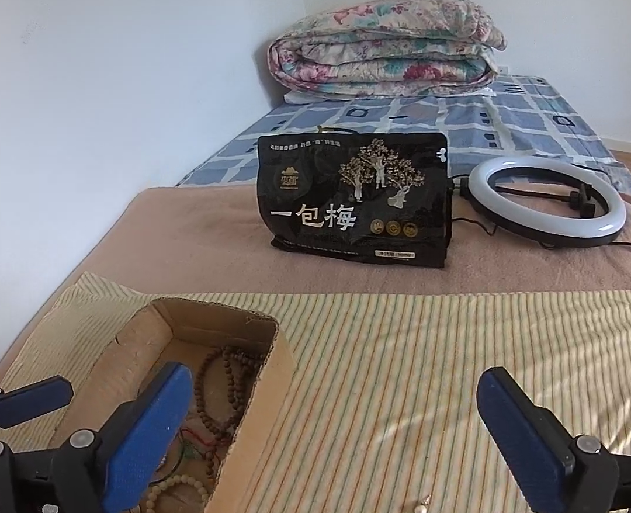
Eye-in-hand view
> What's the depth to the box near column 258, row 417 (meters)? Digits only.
0.251
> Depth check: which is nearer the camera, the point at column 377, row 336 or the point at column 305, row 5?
point at column 377, row 336
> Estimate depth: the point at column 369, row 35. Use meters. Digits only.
0.935
